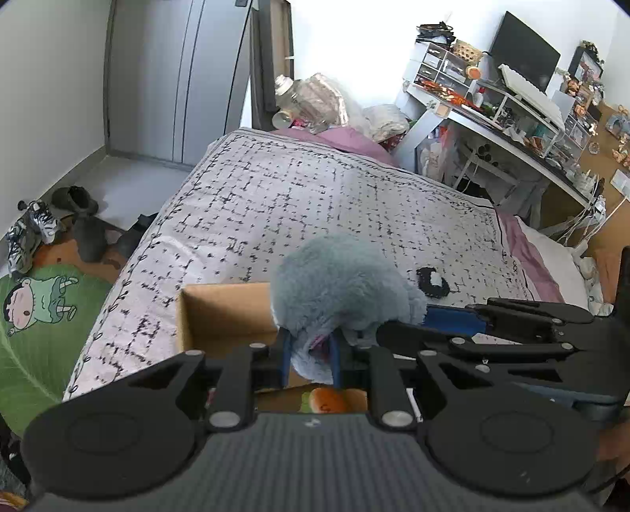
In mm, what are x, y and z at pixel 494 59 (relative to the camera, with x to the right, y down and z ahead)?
(732, -806, 835)

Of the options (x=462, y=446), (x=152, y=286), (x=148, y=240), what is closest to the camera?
(x=462, y=446)

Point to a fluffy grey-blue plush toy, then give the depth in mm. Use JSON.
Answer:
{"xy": [342, 292], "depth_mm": 142}

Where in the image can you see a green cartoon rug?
[42,315]

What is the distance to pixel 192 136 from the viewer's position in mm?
1242

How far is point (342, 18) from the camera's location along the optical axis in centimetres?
87.5

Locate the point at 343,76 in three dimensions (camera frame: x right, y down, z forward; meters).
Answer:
(0.119, -0.736, 1.047)

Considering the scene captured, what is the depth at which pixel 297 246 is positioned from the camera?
1.493ft

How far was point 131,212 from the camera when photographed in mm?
1054

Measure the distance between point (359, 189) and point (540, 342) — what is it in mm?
532

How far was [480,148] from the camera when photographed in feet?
3.33

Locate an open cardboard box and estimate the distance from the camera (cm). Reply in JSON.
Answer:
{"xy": [220, 315], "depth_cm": 27.4}

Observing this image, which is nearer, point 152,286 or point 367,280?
point 367,280

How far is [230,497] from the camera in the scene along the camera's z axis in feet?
0.12

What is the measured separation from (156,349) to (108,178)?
4.290 ft

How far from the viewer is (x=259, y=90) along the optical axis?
0.77 metres

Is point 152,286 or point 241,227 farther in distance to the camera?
point 241,227

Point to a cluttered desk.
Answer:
(513, 129)

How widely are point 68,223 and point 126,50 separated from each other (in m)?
0.85

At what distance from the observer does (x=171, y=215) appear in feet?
1.35

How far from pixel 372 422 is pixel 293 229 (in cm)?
43.4
